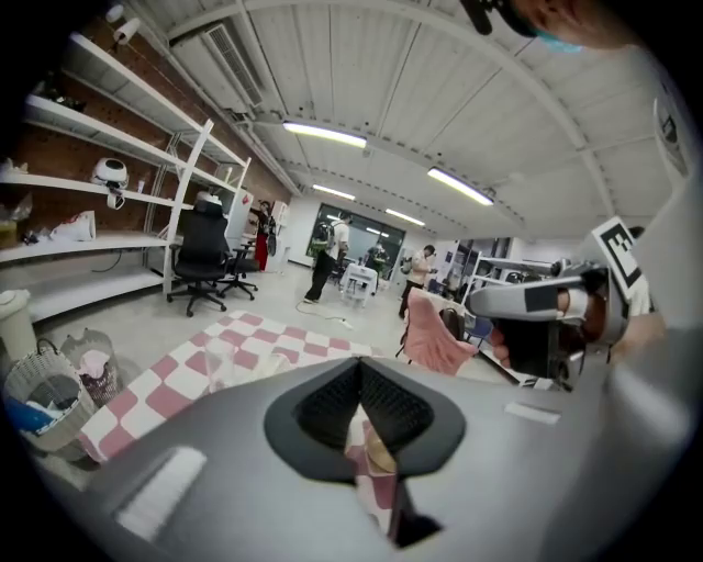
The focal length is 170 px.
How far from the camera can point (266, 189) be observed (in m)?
3.790

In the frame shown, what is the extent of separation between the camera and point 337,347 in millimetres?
595

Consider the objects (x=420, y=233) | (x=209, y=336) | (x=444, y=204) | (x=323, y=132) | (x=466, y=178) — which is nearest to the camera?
(x=209, y=336)

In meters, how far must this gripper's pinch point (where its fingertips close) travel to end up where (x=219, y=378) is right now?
0.306

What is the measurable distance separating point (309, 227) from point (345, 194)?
5.636 ft

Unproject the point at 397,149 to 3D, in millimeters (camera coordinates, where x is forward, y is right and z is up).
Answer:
(2102, 654, 1967)

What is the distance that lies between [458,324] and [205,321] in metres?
2.447

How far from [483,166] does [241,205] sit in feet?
12.545

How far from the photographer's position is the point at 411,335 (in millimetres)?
1456

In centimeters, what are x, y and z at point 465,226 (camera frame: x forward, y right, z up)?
(421.7, 326.4, 153.4)

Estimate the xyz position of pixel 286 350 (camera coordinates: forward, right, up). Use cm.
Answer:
(47.8, -21.5, -22.9)

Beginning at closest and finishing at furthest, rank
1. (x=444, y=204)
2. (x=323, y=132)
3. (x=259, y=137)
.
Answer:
(x=323, y=132), (x=259, y=137), (x=444, y=204)

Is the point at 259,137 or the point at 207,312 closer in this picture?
the point at 207,312

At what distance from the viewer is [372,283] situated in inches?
131.70

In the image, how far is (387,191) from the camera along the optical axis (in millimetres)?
4033

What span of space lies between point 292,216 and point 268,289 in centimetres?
350.7

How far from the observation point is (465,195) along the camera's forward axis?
279.2 centimetres

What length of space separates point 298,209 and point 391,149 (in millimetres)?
3981

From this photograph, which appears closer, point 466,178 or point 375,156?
point 466,178

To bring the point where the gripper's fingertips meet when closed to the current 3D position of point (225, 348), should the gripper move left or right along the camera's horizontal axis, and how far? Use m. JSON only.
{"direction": "left", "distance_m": 0.242}

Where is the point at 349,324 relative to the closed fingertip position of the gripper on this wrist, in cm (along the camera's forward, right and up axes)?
(226.0, -7.0, -61.8)

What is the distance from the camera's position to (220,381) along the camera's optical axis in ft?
0.741

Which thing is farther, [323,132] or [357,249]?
[357,249]

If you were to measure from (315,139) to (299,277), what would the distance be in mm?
3179

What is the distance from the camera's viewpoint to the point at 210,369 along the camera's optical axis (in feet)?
0.708

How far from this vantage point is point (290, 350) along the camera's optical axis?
48.7 centimetres

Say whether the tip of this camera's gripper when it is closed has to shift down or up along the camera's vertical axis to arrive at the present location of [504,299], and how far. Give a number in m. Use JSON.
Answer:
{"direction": "up", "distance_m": 0.037}
